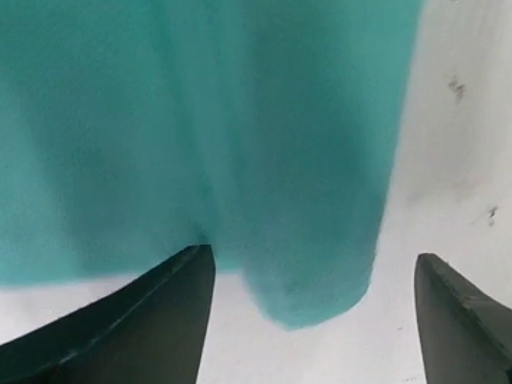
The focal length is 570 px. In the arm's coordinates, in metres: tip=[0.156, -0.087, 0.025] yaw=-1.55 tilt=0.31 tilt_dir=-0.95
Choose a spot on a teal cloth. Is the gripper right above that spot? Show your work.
Teal cloth: pixel (143, 48)
Going straight down, the gripper lands at: (300, 227)
Gap right in the picture ≈ -0.031 m
Gap up in the picture ≈ 0.059 m
Picture right, in the arm's axes = (cos(yaw), sin(yaw)) = (cos(-1.55), sin(-1.55)) = (0.021, -1.000)
Picture up, in the arm's axes = (-sin(yaw), cos(yaw)) = (1.000, 0.021)
Move = gap right × picture right + gap up × picture up = -0.031 × (0.021, -1.000) + 0.059 × (1.000, 0.021) = (0.058, 0.032) m
New position = tip + move = (0.156, -0.087) + (0.058, 0.032) = (0.214, -0.055) m
Distance to move = √(0.058² + 0.032²) = 0.066 m
Lined up (within 0.02 m)? 0.066 ≥ 0.02, so no
